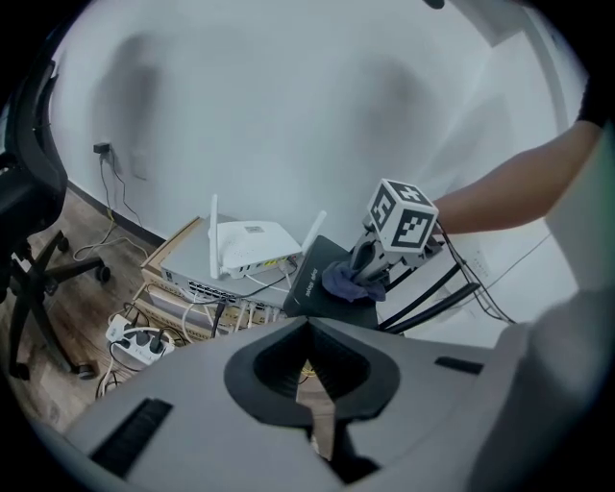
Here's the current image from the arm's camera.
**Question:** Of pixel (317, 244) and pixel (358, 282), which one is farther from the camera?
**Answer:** Pixel (317, 244).

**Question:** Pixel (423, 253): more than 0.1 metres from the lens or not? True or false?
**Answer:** True.

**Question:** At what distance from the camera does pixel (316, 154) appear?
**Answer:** 0.319 metres.

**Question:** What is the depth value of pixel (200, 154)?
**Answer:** 0.303 metres.

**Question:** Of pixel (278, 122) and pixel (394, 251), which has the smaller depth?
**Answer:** Pixel (394, 251).

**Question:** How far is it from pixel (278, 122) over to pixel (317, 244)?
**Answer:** 0.310 metres.

